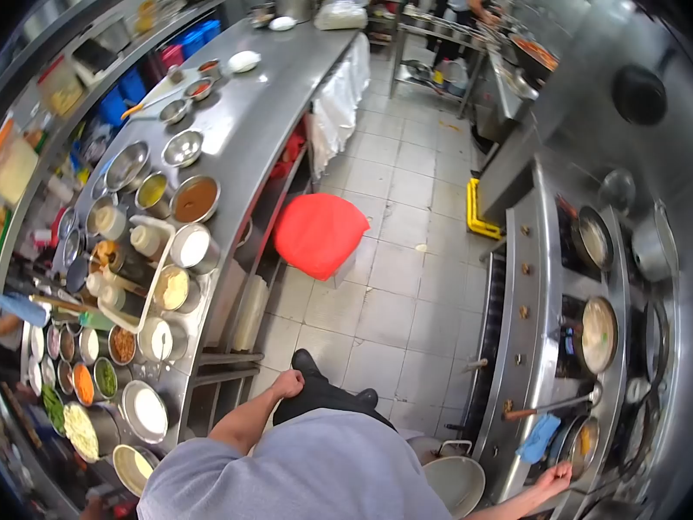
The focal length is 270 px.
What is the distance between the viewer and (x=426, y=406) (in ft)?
4.144

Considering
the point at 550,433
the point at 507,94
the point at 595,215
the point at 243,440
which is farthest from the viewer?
the point at 507,94

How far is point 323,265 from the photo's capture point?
1077mm

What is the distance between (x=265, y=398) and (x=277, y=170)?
91.5cm

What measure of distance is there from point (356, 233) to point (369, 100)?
5.093 ft

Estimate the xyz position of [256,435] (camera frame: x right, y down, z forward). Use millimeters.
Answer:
(-176, 340, 412)

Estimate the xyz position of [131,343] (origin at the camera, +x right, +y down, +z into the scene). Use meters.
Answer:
(-0.584, 0.223, 0.517)

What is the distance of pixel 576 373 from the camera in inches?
24.11

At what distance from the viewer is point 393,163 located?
175.5cm

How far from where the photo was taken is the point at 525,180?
0.994 meters

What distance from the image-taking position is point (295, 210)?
1164mm

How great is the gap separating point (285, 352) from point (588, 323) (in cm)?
141.2

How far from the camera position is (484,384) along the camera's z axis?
112.9 cm

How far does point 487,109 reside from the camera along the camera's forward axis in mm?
1296

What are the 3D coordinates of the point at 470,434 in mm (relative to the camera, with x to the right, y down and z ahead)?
(640, 912, 1056)

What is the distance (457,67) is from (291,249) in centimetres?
189.4

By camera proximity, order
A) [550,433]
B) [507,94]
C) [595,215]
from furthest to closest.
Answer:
[507,94], [595,215], [550,433]

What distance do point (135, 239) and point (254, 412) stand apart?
0.493 meters

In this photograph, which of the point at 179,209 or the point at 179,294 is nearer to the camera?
the point at 179,294

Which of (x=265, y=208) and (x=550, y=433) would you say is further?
(x=265, y=208)

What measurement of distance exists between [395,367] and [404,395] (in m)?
0.169

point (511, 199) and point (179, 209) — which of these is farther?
point (511, 199)

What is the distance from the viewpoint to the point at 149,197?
2.234 ft
